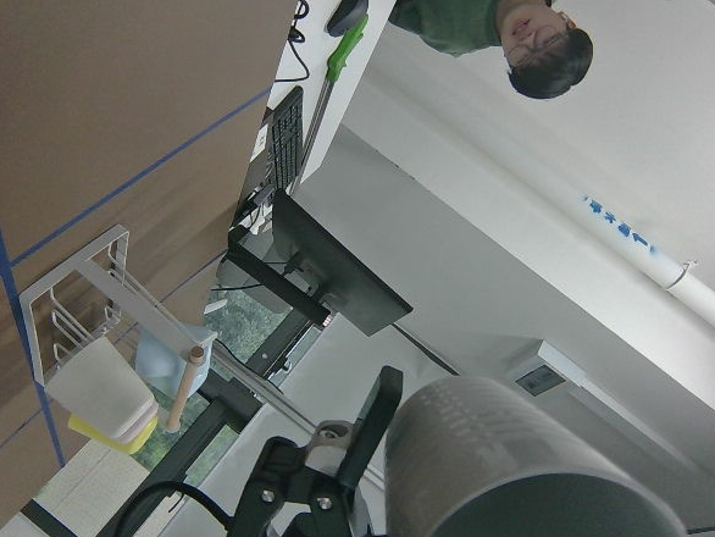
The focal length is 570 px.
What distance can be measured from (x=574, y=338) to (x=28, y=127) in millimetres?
2421

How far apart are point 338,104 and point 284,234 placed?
1.697ft

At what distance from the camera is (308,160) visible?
1539mm

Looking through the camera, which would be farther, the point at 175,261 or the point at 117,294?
the point at 175,261

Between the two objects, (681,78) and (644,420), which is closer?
(681,78)

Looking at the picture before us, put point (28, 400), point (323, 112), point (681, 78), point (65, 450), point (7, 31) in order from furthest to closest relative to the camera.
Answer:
point (681, 78), point (323, 112), point (65, 450), point (28, 400), point (7, 31)

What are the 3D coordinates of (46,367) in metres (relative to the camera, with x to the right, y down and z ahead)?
(-0.393, 0.126, 0.716)

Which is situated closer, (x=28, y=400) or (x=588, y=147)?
(x=28, y=400)

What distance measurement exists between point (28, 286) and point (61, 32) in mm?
281

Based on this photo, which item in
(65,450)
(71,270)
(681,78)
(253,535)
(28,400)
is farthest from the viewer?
(681,78)

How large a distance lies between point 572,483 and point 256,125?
0.71m

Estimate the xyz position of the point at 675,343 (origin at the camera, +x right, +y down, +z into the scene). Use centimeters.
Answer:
(134.7, 31.8, 241.4)

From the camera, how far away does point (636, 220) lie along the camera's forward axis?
2731mm

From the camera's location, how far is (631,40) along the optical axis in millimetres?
2242

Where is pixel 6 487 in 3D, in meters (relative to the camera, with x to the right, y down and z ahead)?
(-0.566, 0.353, 0.908)

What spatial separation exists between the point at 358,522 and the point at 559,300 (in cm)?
232.6

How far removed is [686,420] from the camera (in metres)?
2.45

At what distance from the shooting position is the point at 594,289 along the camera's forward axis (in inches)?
94.66

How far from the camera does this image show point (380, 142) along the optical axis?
240.2 centimetres

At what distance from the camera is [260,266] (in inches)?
47.51

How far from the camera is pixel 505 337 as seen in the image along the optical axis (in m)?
2.70

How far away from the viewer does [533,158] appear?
8.136ft

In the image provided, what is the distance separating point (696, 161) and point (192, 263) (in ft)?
7.54
